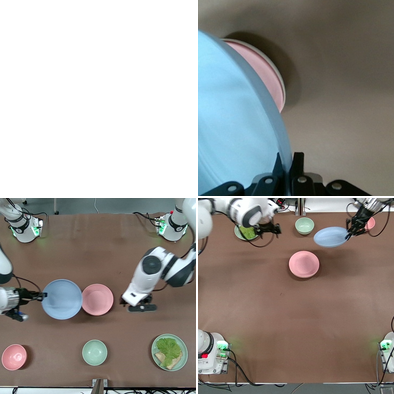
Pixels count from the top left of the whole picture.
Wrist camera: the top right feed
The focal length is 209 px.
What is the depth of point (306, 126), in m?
0.476
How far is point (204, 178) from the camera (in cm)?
23.8
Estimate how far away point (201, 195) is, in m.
0.104
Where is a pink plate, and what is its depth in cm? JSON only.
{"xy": [257, 65], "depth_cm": 36.8}
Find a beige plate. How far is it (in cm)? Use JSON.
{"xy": [281, 86], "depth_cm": 38.5}
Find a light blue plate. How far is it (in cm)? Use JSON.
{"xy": [211, 119], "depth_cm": 22.8}
